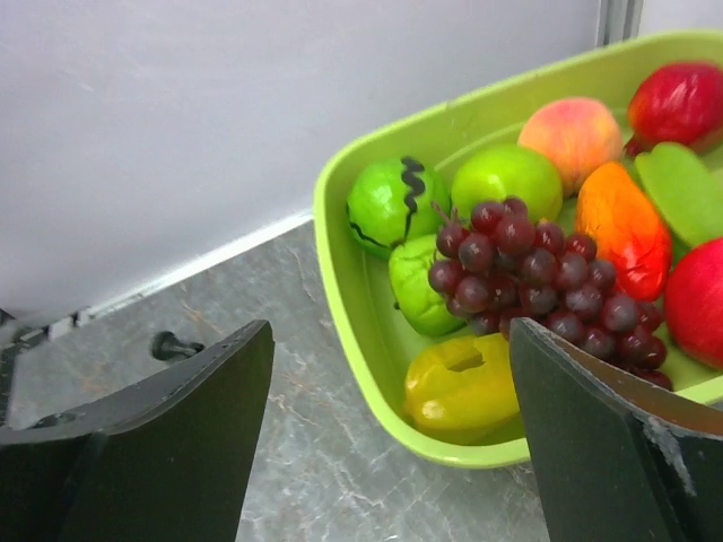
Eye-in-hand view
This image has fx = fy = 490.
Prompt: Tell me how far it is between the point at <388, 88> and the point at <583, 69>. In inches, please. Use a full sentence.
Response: The real-world distance between the point at <388, 88> and the point at <583, 69> is approximately 7.4 inches.

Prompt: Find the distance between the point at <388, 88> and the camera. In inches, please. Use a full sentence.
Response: The point at <388, 88> appears at a camera distance of 19.2 inches.

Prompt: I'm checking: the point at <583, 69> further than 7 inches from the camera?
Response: yes

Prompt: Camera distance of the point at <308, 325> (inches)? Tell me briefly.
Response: The point at <308, 325> sits 15.2 inches from the camera.

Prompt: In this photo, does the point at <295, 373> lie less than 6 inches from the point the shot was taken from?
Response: no

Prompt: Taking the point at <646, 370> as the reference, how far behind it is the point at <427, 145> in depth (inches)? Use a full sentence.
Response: The point at <427, 145> is more remote from the camera than the point at <646, 370> by 5.4 inches.

